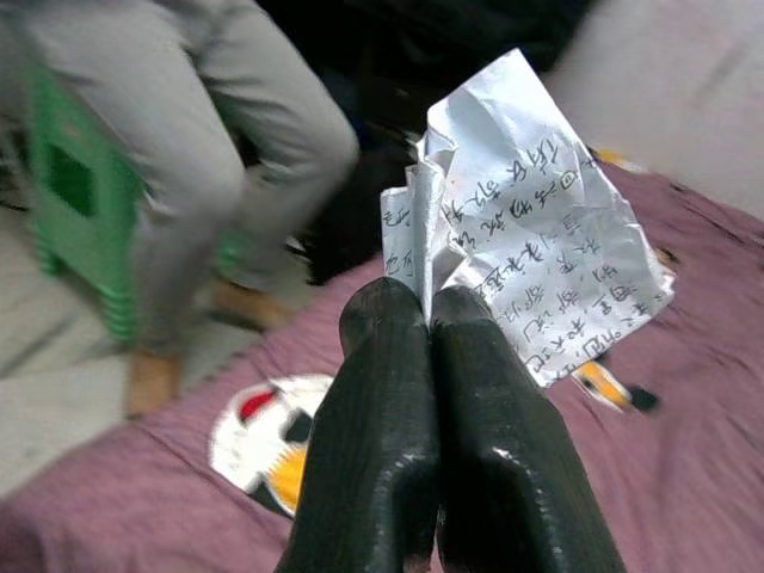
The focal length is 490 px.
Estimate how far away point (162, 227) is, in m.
0.711
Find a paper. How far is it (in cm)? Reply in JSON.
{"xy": [507, 211], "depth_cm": 11.5}
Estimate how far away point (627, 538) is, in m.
0.476
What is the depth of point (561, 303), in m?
0.123
